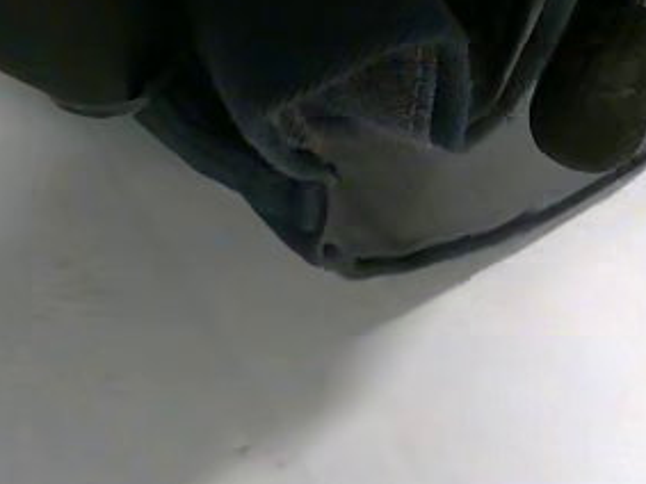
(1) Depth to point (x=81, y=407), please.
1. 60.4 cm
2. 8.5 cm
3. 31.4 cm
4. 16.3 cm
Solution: 4
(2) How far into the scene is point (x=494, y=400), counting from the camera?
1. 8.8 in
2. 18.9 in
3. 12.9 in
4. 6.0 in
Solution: 1
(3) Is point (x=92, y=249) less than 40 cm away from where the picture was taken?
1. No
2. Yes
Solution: 2
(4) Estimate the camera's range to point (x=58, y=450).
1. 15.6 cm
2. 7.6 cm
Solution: 1
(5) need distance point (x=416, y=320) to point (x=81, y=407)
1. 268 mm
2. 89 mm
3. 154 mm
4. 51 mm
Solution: 2
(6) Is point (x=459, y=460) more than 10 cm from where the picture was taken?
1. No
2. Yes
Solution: 2
